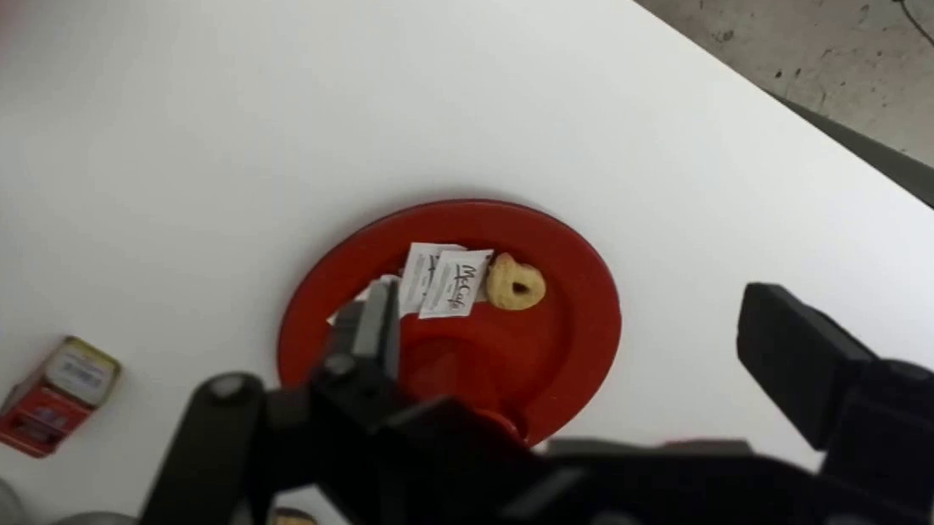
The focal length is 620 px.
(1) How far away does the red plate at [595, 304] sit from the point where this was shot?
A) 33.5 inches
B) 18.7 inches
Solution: B)
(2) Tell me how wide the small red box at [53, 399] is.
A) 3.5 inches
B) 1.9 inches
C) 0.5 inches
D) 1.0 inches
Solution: B)
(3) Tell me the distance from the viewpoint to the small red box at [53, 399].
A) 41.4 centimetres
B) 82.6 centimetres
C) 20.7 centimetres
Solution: A)
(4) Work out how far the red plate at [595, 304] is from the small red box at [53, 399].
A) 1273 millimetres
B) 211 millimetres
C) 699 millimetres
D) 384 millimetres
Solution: D)
